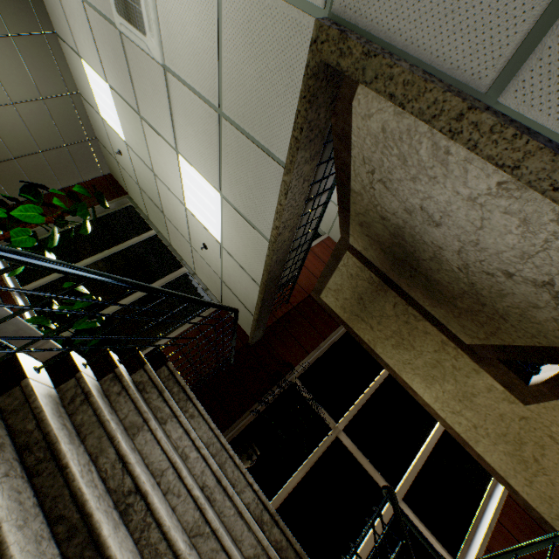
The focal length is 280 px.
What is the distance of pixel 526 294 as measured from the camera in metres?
2.05

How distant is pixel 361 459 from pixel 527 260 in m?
4.65

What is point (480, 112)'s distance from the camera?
1.21 metres

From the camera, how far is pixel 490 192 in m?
1.59

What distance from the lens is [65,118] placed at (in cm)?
604

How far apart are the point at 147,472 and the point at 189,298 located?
1272 millimetres

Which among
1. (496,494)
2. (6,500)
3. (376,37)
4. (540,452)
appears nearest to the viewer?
(6,500)

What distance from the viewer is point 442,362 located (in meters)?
4.59

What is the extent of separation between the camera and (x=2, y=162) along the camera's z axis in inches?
230

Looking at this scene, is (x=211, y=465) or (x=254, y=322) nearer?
(x=211, y=465)

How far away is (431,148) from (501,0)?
69 cm

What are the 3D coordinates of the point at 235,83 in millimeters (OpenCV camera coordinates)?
(-371, -1648, 2350)

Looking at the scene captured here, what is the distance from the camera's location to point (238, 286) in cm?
474

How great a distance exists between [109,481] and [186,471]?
1.75 ft

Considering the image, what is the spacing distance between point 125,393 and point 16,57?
21.5 ft

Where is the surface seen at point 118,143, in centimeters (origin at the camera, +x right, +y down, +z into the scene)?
(-327, -275, 566)

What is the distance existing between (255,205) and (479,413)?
4.85 m

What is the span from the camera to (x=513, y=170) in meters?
1.23

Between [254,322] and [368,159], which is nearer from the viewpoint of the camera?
[368,159]

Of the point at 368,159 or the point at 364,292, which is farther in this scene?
the point at 364,292

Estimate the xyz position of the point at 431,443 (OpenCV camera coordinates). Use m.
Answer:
(2.88, 3.11, 5.30)

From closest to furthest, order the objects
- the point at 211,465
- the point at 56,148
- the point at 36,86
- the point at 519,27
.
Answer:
the point at 519,27, the point at 211,465, the point at 36,86, the point at 56,148

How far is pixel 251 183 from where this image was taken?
9.58ft
